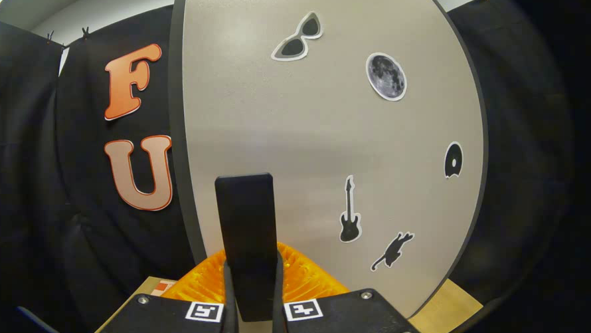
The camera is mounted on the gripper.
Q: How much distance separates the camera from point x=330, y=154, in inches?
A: 5.9 inches
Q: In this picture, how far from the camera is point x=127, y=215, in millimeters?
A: 593 millimeters
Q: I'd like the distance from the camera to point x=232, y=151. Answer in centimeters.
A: 13.8 centimeters
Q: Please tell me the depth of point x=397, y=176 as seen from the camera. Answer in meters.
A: 0.165 meters
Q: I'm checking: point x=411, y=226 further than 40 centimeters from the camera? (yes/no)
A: no
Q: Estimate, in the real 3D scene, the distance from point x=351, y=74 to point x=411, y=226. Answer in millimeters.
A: 159 millimeters
